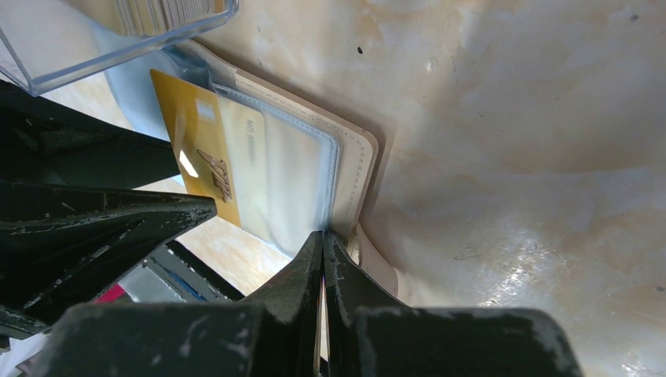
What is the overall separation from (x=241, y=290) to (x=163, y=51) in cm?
21.0

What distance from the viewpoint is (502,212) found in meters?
0.10

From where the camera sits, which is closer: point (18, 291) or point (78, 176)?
point (18, 291)

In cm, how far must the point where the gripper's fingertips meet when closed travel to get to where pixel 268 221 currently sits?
3.1

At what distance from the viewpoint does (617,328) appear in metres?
0.10

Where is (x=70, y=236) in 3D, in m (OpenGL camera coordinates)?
(-0.097, -0.017, -0.123)

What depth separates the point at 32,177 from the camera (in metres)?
0.14

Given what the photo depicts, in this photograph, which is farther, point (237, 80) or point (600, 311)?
point (237, 80)

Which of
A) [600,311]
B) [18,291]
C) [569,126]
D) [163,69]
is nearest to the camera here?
[569,126]

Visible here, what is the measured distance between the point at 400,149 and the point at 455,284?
57mm

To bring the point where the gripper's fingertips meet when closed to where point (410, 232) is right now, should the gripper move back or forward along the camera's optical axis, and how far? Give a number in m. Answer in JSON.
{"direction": "back", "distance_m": 0.025}

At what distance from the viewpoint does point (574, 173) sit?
0.08m

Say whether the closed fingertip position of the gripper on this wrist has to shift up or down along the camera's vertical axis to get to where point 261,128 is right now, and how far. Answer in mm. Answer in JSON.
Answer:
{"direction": "up", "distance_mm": 44}

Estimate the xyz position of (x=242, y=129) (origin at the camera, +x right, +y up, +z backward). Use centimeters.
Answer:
(-3.6, 2.4, -13.3)

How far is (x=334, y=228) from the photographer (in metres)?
0.14

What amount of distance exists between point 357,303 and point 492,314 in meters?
0.04

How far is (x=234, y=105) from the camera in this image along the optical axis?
0.13 meters

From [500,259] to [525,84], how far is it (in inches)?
2.21

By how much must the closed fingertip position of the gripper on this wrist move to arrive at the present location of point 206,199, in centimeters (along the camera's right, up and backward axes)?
(-5.6, 1.6, -1.1)

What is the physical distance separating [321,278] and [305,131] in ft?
0.16

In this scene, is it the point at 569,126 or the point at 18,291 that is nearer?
the point at 569,126

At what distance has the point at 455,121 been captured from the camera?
89 millimetres

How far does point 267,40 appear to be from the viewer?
0.11 m

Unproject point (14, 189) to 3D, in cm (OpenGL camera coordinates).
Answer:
(-9.5, 0.0, -10.0)

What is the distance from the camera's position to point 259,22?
110 millimetres

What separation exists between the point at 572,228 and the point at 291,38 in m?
0.10

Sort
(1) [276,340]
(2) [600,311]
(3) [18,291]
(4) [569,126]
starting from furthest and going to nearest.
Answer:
1. (3) [18,291]
2. (2) [600,311]
3. (4) [569,126]
4. (1) [276,340]
